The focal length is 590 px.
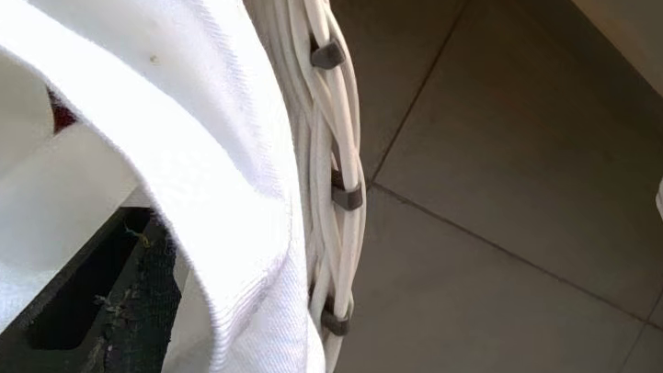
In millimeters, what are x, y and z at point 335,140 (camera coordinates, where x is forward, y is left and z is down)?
(159, -1, -12)

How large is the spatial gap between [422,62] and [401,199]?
132mm

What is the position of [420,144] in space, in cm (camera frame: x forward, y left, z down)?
(56.2, -8.6, -3.9)

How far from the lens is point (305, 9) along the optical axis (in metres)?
0.145

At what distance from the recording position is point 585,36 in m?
0.555

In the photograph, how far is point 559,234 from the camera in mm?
681

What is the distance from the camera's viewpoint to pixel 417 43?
20.76 inches

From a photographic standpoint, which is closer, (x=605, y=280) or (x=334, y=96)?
(x=334, y=96)

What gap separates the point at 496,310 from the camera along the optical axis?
2.221ft

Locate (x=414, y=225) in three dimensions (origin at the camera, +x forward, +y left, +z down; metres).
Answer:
(0.584, -0.083, 0.039)

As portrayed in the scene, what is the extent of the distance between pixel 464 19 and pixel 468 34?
0.046 ft

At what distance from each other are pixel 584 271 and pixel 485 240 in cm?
18.7

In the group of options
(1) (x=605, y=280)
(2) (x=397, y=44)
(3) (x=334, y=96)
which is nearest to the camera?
(3) (x=334, y=96)

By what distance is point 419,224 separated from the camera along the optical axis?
585 mm

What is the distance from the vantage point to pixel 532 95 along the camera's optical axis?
1.949ft

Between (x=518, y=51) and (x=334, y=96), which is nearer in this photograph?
(x=334, y=96)

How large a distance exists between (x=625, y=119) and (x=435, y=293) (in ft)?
1.009

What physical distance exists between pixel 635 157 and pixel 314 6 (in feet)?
2.192

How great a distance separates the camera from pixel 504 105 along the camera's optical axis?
58.6 centimetres

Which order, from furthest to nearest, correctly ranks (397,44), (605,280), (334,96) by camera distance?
(605,280), (397,44), (334,96)

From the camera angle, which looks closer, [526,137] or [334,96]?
[334,96]

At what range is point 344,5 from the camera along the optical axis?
0.488 m

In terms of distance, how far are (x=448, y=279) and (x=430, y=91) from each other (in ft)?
0.685
